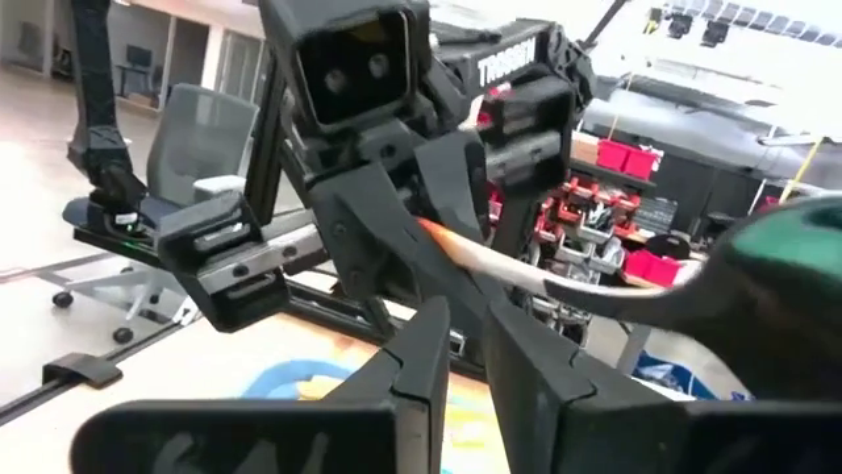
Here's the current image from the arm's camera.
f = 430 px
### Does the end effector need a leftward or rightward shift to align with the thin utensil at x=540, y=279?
Right, no doubt.

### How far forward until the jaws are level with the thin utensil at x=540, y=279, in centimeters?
1.1 cm along the approach axis.

